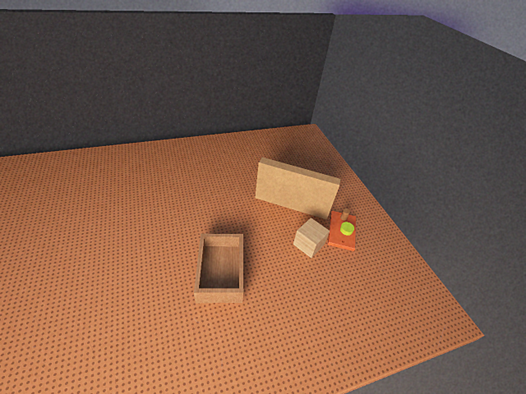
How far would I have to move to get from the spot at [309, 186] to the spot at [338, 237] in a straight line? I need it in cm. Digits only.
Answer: 13.2
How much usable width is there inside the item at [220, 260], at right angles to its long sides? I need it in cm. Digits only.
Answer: 7.1
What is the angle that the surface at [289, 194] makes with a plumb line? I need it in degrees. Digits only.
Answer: 0
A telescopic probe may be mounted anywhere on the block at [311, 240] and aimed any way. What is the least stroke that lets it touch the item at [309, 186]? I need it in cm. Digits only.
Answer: 5.5
